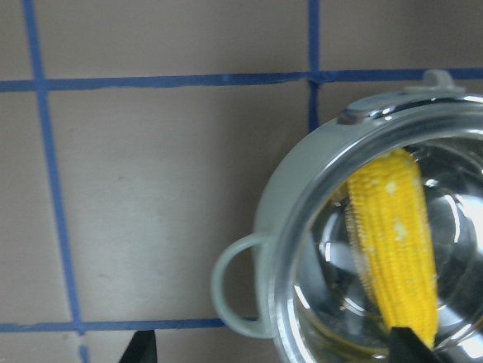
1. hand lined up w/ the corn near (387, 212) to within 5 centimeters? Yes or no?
no
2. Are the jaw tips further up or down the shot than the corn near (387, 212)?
down
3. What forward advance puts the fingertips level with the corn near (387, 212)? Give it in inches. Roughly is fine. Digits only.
5
